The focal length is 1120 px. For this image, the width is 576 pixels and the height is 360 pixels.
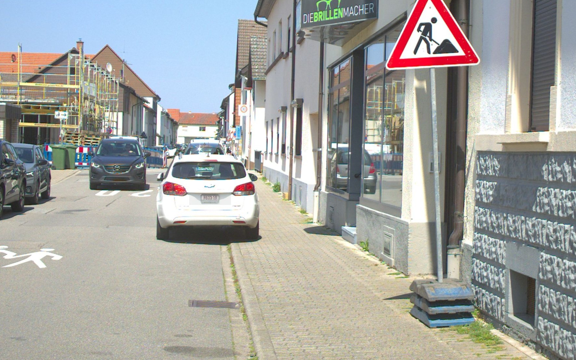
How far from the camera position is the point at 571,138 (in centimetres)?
772

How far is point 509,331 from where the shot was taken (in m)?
9.07

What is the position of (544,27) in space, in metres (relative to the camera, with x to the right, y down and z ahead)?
(2.05, -1.21, 8.92)

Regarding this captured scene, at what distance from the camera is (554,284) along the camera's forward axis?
7.80 meters

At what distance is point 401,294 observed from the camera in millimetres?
11983

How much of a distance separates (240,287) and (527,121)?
17.6 feet

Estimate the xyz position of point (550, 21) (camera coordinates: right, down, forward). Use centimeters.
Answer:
(212, -127, 900)

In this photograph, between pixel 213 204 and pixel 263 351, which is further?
pixel 213 204

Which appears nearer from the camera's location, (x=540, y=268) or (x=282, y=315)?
(x=540, y=268)

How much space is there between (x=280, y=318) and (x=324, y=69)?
1625 cm

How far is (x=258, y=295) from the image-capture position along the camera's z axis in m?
12.2

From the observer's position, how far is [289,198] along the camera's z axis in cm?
3343

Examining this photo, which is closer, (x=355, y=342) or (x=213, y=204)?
(x=355, y=342)

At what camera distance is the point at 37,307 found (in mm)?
10893

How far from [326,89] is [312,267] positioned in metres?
11.0

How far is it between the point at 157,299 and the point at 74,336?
263cm

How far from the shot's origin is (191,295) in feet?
40.3

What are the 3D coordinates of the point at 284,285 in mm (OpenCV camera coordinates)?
(-35, 1227, 13115)

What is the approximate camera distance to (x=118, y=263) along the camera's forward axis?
608 inches

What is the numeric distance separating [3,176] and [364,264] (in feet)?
33.4

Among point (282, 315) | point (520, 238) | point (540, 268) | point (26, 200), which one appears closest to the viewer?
point (540, 268)

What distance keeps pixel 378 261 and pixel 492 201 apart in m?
5.76

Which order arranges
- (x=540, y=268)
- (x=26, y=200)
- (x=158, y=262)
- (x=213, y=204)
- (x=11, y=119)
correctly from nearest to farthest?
(x=540, y=268) → (x=158, y=262) → (x=213, y=204) → (x=26, y=200) → (x=11, y=119)
